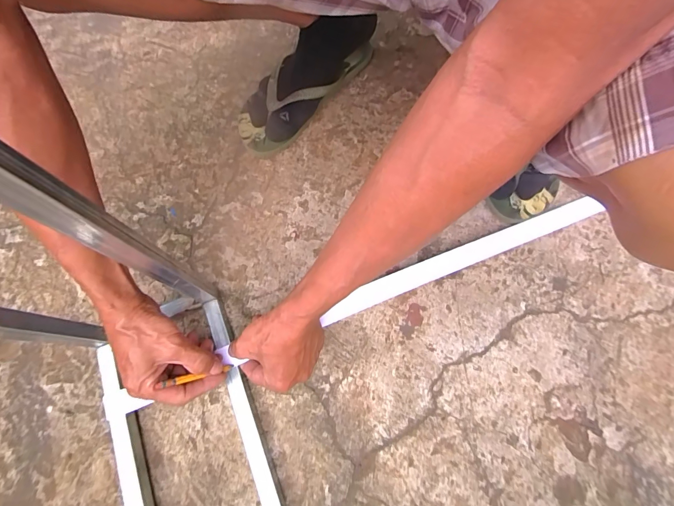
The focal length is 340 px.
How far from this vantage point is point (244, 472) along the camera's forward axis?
390 mm

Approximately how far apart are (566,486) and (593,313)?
0.202 meters

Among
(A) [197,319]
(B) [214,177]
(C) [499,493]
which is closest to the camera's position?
(C) [499,493]

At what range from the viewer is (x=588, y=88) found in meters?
0.163

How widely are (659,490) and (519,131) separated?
0.447 metres

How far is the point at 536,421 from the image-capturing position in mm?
395

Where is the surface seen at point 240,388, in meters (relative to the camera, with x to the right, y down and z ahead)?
(-0.113, 0.159, 0.401)

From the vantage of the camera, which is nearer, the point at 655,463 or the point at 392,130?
the point at 655,463

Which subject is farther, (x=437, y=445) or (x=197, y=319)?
(x=197, y=319)

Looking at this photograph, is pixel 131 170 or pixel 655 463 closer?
pixel 655 463

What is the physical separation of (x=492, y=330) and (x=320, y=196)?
0.292 m

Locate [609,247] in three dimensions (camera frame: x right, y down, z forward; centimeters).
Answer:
(36.8, -0.8, 46.2)

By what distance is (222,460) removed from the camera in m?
0.395

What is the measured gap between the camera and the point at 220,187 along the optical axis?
0.510m

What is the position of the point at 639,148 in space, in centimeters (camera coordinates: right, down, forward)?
(13.1, -4.5, 14.8)

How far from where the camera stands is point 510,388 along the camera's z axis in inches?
16.01

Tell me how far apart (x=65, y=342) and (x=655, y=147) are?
59.7cm

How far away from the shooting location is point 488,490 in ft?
1.226

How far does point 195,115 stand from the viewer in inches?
21.79

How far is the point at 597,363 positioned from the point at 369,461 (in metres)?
0.297

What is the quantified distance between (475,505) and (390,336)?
0.198 meters

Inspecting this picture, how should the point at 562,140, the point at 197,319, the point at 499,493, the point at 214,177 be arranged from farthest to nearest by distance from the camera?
the point at 214,177 > the point at 197,319 > the point at 499,493 > the point at 562,140

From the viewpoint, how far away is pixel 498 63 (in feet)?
0.573
